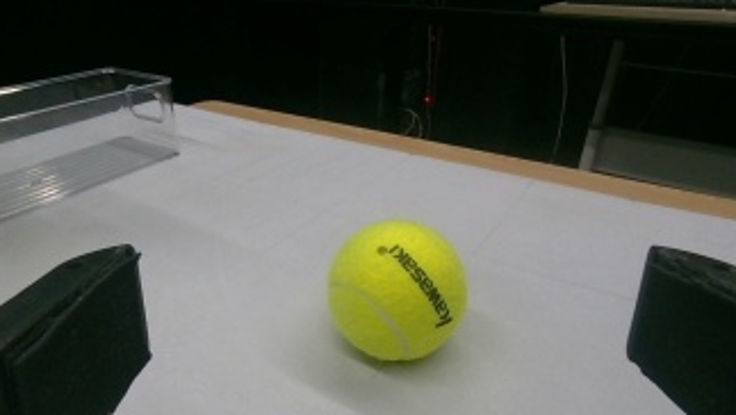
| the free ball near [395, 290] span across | 6 cm |
